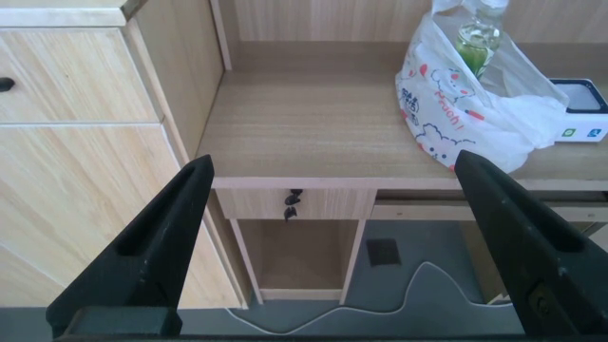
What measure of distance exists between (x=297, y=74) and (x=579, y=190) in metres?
0.553

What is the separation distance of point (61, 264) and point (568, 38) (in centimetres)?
128.3

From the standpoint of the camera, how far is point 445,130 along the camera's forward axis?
459mm

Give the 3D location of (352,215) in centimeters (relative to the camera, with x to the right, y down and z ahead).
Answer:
(8.8, 5.8, 56.8)

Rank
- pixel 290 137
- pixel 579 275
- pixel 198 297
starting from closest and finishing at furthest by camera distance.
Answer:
pixel 579 275 < pixel 290 137 < pixel 198 297

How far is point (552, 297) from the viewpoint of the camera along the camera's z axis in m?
0.077

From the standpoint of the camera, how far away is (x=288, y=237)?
972 mm

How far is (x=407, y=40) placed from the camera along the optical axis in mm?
704

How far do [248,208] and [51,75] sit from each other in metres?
0.324

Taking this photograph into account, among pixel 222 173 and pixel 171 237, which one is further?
pixel 222 173

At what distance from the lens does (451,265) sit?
102.3 centimetres

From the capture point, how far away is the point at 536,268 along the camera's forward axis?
0.270 feet

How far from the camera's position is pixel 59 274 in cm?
75.8

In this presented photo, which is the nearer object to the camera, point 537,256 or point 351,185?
point 537,256

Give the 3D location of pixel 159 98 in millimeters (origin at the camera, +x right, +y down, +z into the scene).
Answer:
(-185, -109, 391)

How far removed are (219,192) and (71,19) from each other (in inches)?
11.55

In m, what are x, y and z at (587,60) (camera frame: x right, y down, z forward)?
(0.625, -0.276, 0.682)

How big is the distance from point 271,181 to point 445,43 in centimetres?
33.9

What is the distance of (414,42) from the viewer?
0.545m

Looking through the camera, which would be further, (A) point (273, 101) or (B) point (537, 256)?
(A) point (273, 101)

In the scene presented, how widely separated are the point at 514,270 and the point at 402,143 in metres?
0.450

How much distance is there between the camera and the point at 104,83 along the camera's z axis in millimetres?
360

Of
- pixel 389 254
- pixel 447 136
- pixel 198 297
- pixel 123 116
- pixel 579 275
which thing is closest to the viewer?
pixel 579 275
